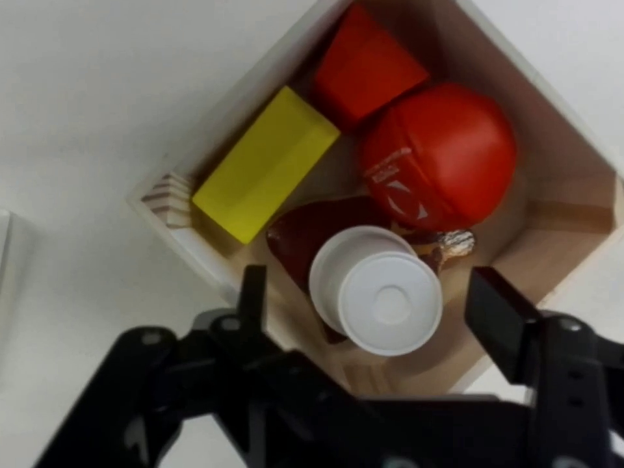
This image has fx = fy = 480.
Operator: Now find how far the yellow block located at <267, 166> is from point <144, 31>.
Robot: Approximately 3.7 in.
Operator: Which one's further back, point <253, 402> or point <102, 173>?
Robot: Point <102, 173>.
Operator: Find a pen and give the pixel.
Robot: I can't tell, because I don't see any pen.
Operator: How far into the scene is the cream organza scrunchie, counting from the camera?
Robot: I don't see a cream organza scrunchie.
